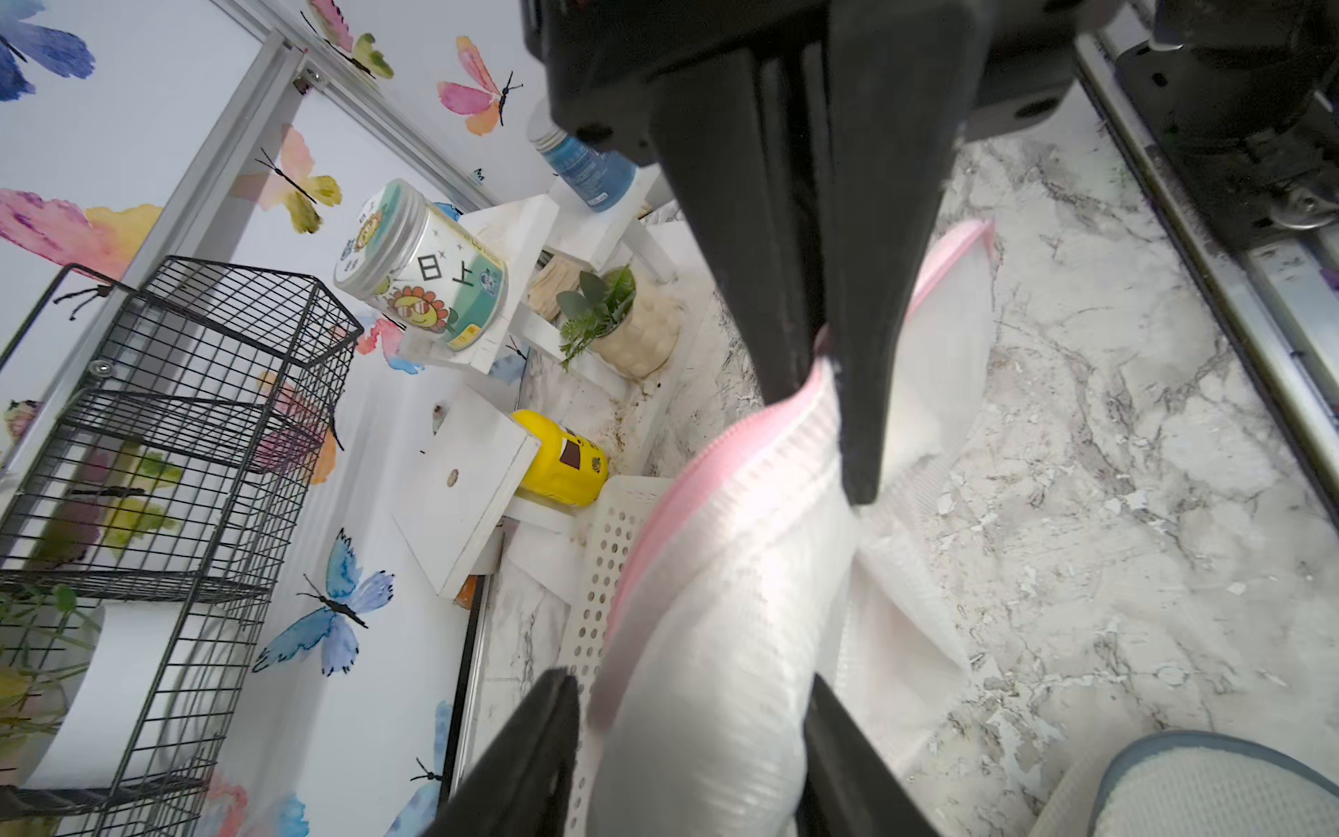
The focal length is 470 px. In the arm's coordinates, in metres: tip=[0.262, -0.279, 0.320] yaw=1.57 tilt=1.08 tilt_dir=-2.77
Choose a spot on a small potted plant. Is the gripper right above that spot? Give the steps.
Small potted plant: pixel (625, 323)
Going straight down, the gripper lands at: (676, 692)
Offset right in the picture ~ -0.201 m
Offset up in the picture ~ 0.327 m
Picture right, in the arm's axes = (cos(yaw), sin(yaw)) = (cos(1.57), sin(1.57)) = (0.001, 1.000)
Picture up, in the arm's axes = (-sin(yaw), cos(yaw)) = (-1.000, 0.001)
Move = offset right * picture right + offset up * picture up = -0.201 * (0.001, 1.000) + 0.327 * (-1.000, 0.001) = (-0.327, -0.201) m
New position = tip + move = (0.262, -0.279) + (-0.327, -0.201) = (-0.065, -0.480) m
Length of the move = sqrt((-0.327)**2 + (-0.201)**2) = 0.384 m
Lined up (within 0.02 m)? 0.384 >= 0.02, so no
